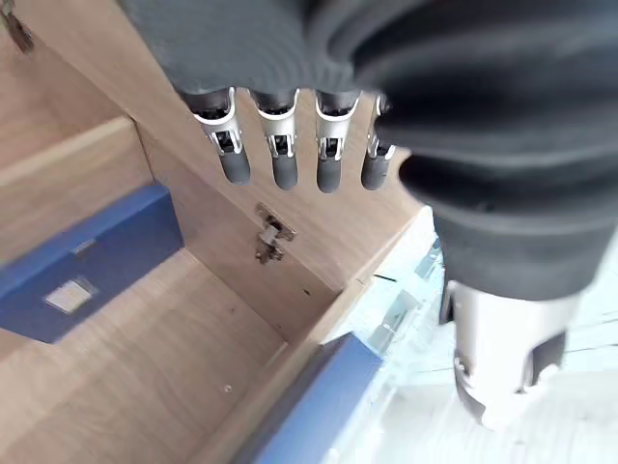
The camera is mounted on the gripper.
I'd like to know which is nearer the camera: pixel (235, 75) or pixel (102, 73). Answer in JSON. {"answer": "pixel (235, 75)"}
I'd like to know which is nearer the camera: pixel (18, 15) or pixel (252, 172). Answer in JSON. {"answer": "pixel (252, 172)"}
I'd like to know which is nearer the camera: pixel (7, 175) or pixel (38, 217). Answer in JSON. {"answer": "pixel (7, 175)"}
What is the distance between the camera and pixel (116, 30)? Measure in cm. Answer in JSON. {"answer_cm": 31.5}
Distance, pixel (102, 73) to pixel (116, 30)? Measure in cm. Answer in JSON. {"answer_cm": 8.6}
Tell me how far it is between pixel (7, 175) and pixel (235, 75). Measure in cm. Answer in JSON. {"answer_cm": 41.2}
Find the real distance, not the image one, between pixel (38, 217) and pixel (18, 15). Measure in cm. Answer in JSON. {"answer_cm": 31.9}
